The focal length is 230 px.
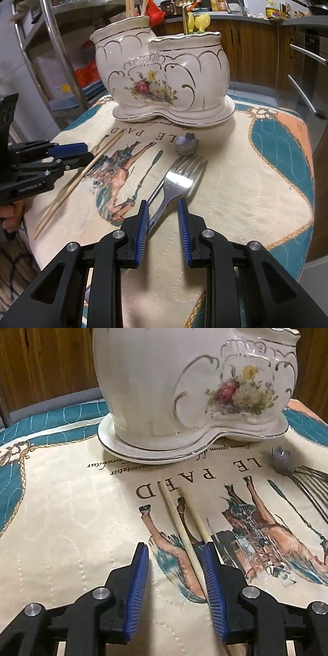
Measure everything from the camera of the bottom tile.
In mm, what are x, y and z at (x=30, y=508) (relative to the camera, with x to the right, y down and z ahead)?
(-101, 11, 150)

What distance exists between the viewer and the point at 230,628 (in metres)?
0.063

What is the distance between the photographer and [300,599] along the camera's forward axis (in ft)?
0.343

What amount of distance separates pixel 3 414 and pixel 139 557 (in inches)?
33.22

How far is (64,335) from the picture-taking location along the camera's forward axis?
1058mm

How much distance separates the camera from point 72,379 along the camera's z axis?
1.288 meters

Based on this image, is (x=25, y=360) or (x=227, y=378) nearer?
(x=227, y=378)

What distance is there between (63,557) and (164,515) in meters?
0.069

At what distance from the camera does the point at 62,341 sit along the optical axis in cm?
108.4

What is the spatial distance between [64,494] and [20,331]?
1.452 meters

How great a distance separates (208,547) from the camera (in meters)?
0.113

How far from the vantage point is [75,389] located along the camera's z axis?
4.423 ft

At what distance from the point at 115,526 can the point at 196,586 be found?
0.062 m

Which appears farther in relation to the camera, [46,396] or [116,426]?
[46,396]

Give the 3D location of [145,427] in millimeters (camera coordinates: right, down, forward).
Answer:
(-13, -44, 152)

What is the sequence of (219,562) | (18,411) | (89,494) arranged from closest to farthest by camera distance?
(219,562) → (89,494) → (18,411)

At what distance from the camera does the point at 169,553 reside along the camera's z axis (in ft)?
0.426

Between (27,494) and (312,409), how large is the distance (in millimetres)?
651

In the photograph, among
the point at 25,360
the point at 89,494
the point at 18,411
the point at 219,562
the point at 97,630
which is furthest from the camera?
the point at 18,411

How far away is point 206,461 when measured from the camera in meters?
0.190

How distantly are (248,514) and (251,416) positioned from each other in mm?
83

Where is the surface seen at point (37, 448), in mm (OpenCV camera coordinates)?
(-123, -42, 195)
